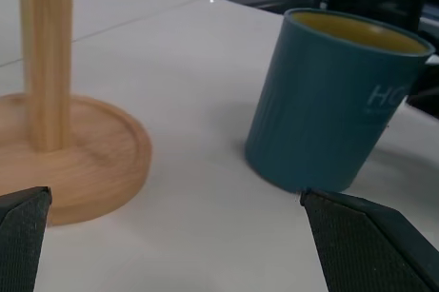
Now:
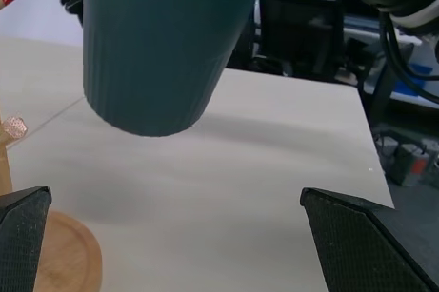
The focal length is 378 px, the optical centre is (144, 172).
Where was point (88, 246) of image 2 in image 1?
[138, 137]
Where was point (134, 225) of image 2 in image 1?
[188, 132]
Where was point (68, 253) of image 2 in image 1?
[115, 139]
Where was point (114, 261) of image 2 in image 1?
[164, 158]
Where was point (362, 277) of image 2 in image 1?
on the gripper
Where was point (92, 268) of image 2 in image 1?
[141, 157]
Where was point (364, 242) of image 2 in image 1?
on the gripper
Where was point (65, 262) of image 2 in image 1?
[111, 147]
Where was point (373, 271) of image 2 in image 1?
on the gripper
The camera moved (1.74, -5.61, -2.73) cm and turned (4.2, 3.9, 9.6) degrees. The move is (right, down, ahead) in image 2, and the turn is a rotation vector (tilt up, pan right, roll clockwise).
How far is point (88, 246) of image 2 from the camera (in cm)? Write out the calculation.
Same point in image 1: (138, 137)
Lens distortion: small
Without the rotation = (138, 137) rotated by (-4.2, -3.9, -9.6) degrees = (109, 168)
Parallax in y = 168 - 246 = -78 px
Pixels from centre = 168 - 172 = -4 px
Depth = (focal length · move down - pixels from centre · move ahead) / parallax = (378 · (-5.61) - (-4) · (-2.73)) / (-78) = (-2120.58 - 10.92) / (-78) = -2131.5 / (-78) = 27.3 cm
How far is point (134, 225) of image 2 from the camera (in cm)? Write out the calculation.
Same point in image 1: (188, 132)
Lens distortion: small
Without the rotation = (188, 132) rotated by (-4.2, -3.9, -9.6) degrees = (157, 155)
Parallax in y = 155 - 225 = -70 px
Pixels from centre = 155 - 172 = -17 px
Depth = (focal length · move down - pixels from centre · move ahead) / parallax = (378 · (-5.61) - (-17) · (-2.73)) / (-70) = (-2120.58 - 46.41) / (-70) = -2166.99 / (-70) = 31.0 cm
